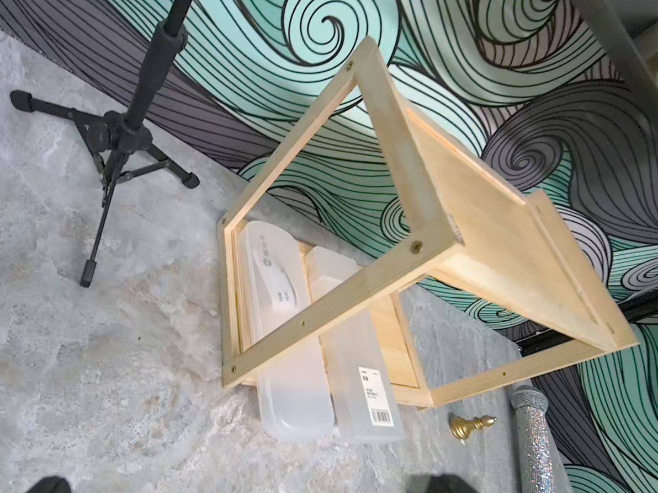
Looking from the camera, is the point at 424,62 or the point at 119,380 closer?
the point at 119,380

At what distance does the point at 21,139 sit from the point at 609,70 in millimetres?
623

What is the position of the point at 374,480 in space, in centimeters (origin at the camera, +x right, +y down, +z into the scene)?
(4.6, 23.4, 39.4)

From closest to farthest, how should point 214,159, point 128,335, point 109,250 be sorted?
point 128,335
point 109,250
point 214,159

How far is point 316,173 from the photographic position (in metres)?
0.552

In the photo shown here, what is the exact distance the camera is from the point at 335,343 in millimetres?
392

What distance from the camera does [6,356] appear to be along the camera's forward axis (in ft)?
0.681

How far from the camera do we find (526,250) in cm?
38.0

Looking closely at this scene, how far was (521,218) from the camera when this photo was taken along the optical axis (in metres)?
0.439

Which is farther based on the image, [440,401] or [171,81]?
[440,401]

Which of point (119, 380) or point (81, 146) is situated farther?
point (81, 146)

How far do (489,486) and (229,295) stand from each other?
1.482ft

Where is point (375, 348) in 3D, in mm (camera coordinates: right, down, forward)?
(48, 109, 427)

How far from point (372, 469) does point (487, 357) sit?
426mm

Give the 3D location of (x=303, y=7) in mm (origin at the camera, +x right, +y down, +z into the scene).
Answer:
(-31, -231, 413)

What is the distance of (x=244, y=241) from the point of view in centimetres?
38.0

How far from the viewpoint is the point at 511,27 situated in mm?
464

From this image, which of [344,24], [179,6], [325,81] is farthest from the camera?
[325,81]

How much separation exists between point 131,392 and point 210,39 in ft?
1.175

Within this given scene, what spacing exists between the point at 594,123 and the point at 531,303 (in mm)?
365

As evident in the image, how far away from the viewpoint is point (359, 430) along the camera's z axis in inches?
13.69

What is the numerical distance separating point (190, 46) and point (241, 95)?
0.076 m

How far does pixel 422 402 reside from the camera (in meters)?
0.490
